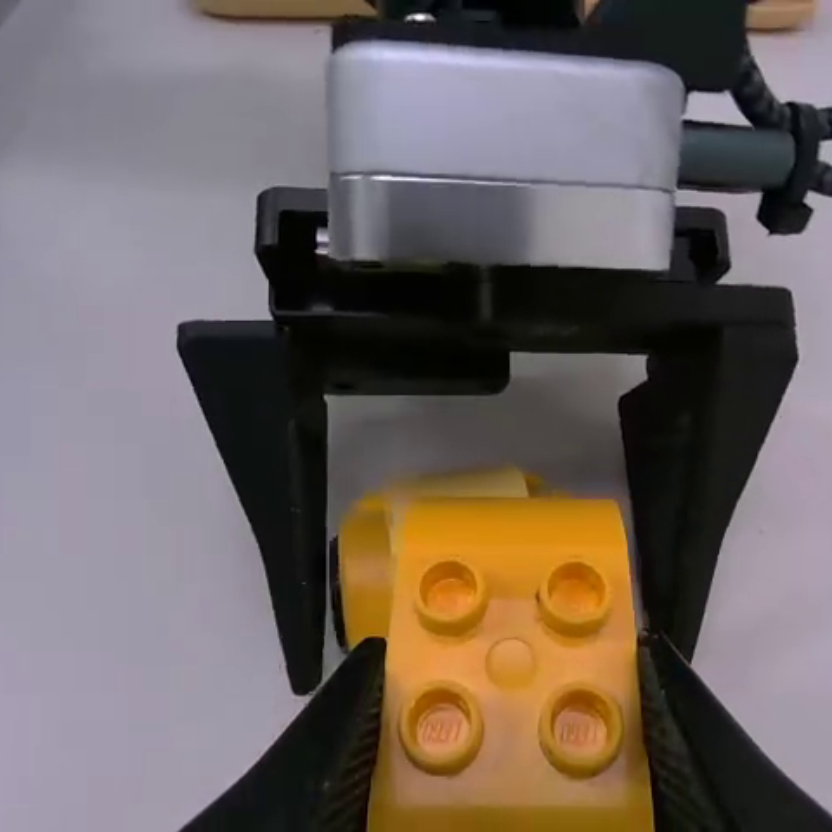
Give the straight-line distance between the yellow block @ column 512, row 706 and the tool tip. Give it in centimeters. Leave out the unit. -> 1.4
